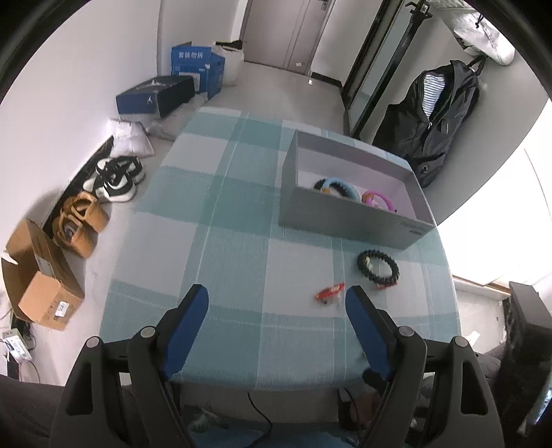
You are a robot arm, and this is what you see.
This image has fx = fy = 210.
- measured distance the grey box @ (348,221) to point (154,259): 20 cm
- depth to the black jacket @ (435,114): 37 cm
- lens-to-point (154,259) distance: 18 cm
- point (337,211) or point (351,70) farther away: point (351,70)
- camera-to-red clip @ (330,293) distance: 19 cm
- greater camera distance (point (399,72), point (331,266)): point (399,72)
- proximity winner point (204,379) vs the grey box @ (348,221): point (204,379)
